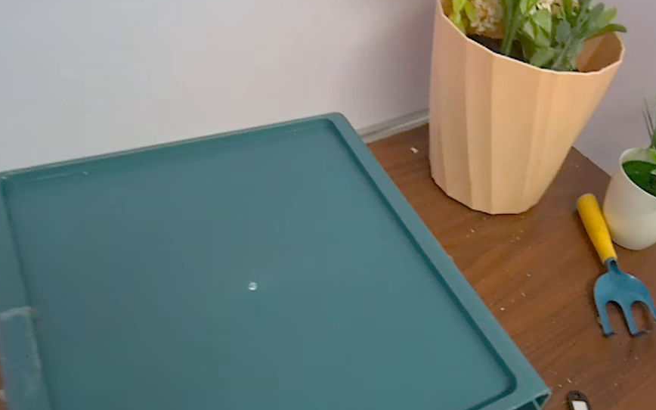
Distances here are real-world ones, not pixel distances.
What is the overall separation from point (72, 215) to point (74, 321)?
0.06 m

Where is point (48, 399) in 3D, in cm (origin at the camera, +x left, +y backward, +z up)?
(9.6, -19.0, -6.5)

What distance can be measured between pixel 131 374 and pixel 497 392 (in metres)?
0.14

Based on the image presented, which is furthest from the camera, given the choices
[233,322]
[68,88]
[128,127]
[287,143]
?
[128,127]

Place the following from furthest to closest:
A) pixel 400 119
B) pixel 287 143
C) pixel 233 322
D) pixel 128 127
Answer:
pixel 400 119 > pixel 128 127 > pixel 287 143 > pixel 233 322

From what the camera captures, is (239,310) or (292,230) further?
(292,230)

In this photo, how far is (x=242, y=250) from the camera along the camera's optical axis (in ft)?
0.80

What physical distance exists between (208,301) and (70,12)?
1.147ft

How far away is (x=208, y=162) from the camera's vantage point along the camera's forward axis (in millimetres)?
286

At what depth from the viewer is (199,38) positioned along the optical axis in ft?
1.82

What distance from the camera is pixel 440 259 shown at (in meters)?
0.24

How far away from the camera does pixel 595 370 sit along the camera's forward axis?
45.2 centimetres

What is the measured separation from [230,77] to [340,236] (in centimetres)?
37.4

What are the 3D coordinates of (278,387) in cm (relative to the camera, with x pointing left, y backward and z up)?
(1.9, -19.5, -6.7)

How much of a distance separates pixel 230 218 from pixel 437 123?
39.9 cm

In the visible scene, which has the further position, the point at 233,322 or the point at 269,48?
the point at 269,48

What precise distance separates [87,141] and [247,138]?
0.31 meters

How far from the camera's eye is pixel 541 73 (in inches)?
18.89

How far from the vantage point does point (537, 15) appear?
540mm

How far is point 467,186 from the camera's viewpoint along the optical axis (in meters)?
0.61

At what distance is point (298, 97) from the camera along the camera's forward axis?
646 millimetres

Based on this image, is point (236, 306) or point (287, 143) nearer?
point (236, 306)

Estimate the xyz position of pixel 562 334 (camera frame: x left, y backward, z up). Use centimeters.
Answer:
(-24.4, -48.2, -12.4)
